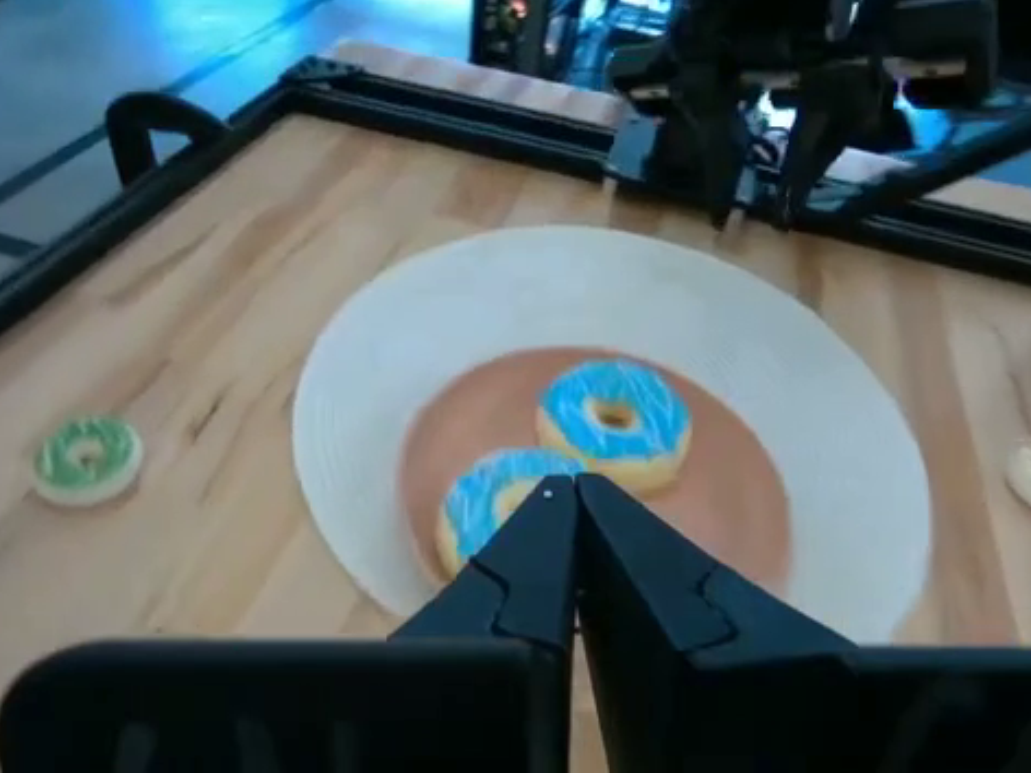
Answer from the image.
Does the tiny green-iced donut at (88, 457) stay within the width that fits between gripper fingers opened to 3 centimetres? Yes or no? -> No.
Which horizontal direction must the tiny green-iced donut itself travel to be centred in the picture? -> Right.
